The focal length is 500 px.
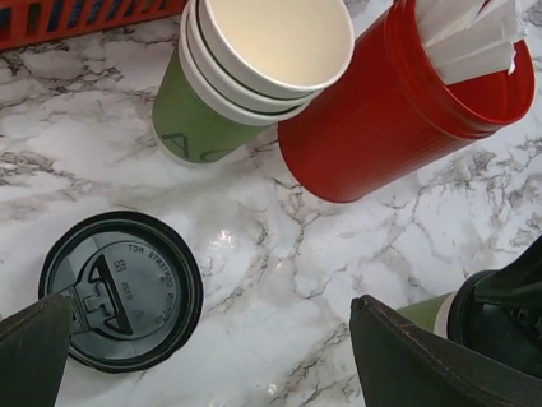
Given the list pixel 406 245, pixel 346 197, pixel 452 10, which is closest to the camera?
pixel 452 10

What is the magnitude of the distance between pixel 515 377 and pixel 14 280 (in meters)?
0.285

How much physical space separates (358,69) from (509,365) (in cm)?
20.3

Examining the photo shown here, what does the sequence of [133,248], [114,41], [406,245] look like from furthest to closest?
[406,245], [114,41], [133,248]

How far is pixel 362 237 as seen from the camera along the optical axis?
436mm

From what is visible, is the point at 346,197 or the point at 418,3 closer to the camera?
the point at 418,3

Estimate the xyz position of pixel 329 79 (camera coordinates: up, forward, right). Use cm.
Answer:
(6.4, 26.7, 3.0)

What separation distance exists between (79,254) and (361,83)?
0.676 ft

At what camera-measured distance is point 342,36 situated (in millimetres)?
284

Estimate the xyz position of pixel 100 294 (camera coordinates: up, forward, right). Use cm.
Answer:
(-5.2, 27.6, -9.8)

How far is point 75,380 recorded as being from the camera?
28.8cm

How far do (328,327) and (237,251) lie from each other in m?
0.094

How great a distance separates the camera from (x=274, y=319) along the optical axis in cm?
36.9

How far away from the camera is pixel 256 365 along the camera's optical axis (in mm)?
351

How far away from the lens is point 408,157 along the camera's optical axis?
1.167 feet

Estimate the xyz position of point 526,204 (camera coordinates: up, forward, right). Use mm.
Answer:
(-2, 564, 276)

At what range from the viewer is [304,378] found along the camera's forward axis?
366 mm

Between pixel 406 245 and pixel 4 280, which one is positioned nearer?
pixel 4 280

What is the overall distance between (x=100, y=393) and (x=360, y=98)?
251mm

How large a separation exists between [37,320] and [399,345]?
0.281ft

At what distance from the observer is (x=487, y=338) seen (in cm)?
30.0

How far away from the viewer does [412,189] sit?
1.590ft

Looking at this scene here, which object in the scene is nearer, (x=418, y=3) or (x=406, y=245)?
(x=418, y=3)
